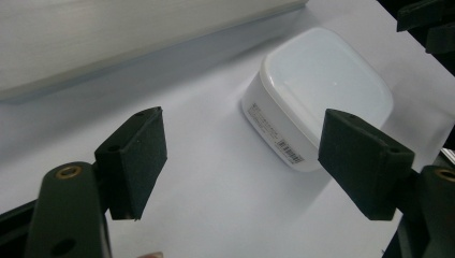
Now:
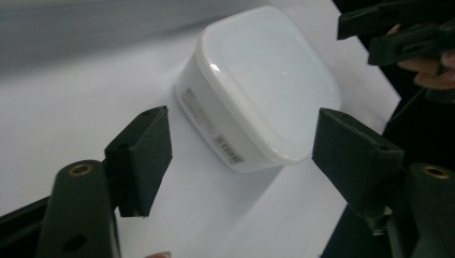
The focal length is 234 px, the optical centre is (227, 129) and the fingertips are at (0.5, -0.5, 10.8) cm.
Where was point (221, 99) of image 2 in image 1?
[282, 109]
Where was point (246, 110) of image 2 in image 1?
[303, 117]
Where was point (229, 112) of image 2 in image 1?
[289, 119]
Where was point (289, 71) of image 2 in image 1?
[338, 81]
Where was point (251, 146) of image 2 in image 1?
[310, 147]
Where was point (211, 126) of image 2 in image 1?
[274, 132]
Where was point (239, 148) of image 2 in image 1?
[299, 149]
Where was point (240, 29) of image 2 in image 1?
[294, 49]
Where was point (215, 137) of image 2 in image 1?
[277, 141]
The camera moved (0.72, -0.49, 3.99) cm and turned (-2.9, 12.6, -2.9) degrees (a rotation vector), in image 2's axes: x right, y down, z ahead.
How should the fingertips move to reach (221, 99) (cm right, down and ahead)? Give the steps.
Match in image 1: (282, 109)
Lens distortion: small
Corrected for the turn = (282, 109) rotated by (2.9, -12.6, 2.9) degrees = (231, 99)
Parallax in x = 231 - 221 = 10 px
Pixels from centre = 231 - 227 = 4 px
Depth = (focal length * move right - pixels from centre * move ahead) / parallax = (234 * 0.72 - 4 * 3.99) / 10 = (168.48 - 15.96) / 10 = 152.52 / 10 = 15.3 cm
Right of the camera = (x - centre x) * depth / focal length = (221 - 227) * 15.3 / 234 = -0.4 cm
Down from the camera = (y - centre y) * depth / focal length = (99 - 129) * 15.3 / 234 = -2.0 cm
Offset = (right, down, depth) - fingertips = (-0.4, -2.0, 15.3) - (0.5, -0.5, 10.8) = (-0.9, -1.5, 4.5) cm
Between the fingers? no
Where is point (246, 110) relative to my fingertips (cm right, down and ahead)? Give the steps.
Match in image 1: (303, 117)
Lens distortion: small
Corrected for the turn = (303, 117) rotated by (2.9, -12.6, 2.9) degrees = (250, 108)
Parallax in x = 250 - 246 = 4 px, too small to triangulate
Estimated depth: about 14.6 cm
Right of the camera = (x - centre x) * depth / focal length = (246 - 227) * 14.6 / 234 = 1.2 cm
Down from the camera = (y - centre y) * depth / focal length = (110 - 129) * 14.6 / 234 = -1.2 cm
Offset = (right, down, depth) - fingertips = (1.2, -1.2, 14.6) - (0.5, -0.5, 10.8) = (0.7, -0.7, 3.8) cm
Between the fingers? no
